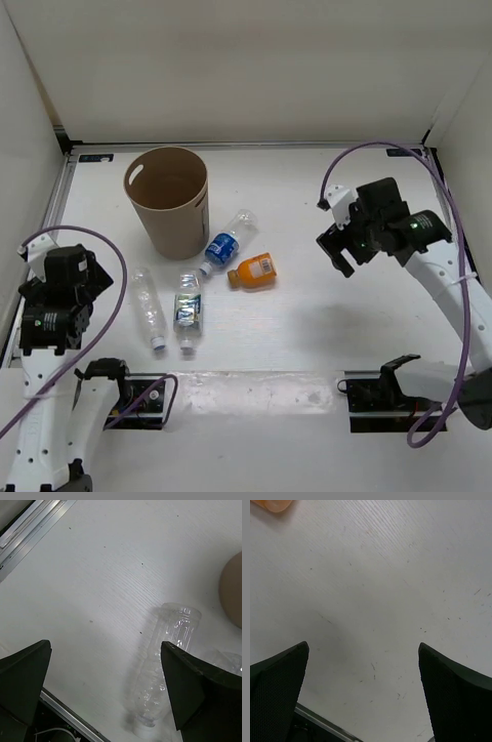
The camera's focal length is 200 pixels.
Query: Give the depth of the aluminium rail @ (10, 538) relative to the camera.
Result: 351 millimeters.
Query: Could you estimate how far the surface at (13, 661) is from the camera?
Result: It's roughly 96 millimeters from the lens.
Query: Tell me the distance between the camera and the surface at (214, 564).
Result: The depth is 365 millimeters.
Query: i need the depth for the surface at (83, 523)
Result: Approximately 337 millimeters.
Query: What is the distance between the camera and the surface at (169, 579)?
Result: Approximately 353 millimeters.
